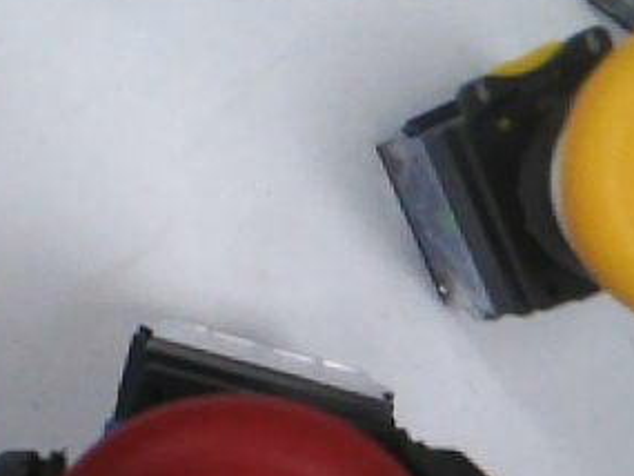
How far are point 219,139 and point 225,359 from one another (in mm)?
57

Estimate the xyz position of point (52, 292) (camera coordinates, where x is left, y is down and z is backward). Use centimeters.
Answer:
(4.6, 0.9, -18.5)

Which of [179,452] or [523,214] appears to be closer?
[179,452]

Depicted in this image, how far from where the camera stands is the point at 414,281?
201 mm

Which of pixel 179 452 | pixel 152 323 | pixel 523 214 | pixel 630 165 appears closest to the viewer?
pixel 179 452

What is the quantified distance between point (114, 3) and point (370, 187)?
0.182ft

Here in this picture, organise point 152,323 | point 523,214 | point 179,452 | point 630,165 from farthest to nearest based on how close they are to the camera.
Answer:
point 152,323 > point 523,214 > point 630,165 > point 179,452

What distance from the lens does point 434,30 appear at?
20.0cm

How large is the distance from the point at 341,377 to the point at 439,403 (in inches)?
2.26

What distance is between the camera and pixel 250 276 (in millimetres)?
193

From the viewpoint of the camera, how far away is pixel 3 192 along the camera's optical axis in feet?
0.600

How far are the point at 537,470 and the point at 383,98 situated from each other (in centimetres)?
7.5

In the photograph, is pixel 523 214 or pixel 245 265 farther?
pixel 245 265

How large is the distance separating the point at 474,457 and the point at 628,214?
90 millimetres

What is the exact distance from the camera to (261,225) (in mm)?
194

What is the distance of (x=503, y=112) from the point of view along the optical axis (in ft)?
0.536

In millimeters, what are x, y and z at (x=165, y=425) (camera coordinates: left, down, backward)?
(14, 17, -97)

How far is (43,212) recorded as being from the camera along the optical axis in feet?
0.605

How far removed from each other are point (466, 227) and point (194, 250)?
48mm

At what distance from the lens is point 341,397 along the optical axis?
141 millimetres

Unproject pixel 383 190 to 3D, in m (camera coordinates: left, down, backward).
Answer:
(-0.012, -0.009, -0.199)

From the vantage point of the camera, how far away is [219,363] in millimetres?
145

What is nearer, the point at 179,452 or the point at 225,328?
the point at 179,452
